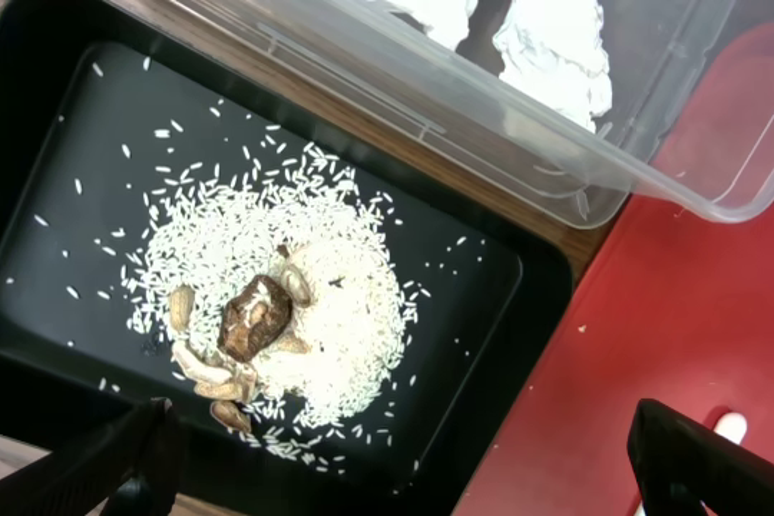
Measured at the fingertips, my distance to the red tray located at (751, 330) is thirty centimetres.
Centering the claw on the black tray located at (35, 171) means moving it eighteen centimetres left and one centimetre up.
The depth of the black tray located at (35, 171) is twenty-two centimetres.
